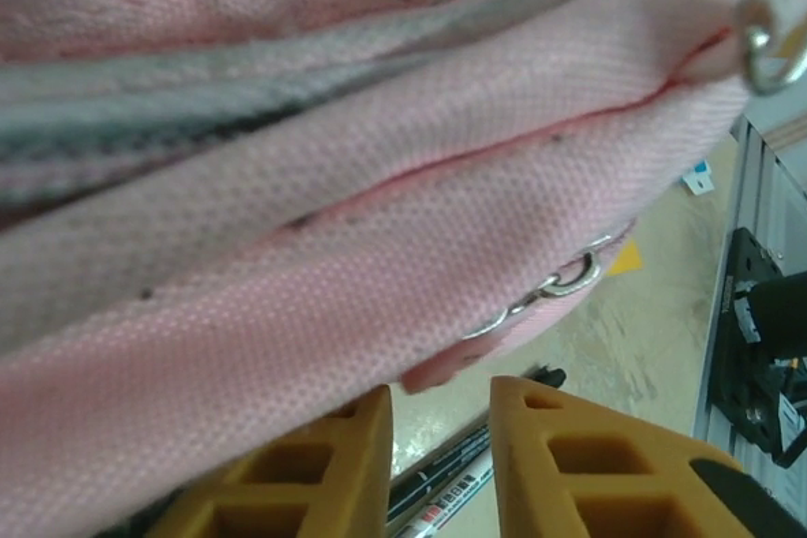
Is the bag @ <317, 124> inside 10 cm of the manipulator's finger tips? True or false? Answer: true
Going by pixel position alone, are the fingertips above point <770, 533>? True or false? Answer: true
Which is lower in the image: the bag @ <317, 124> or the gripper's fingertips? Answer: the gripper's fingertips
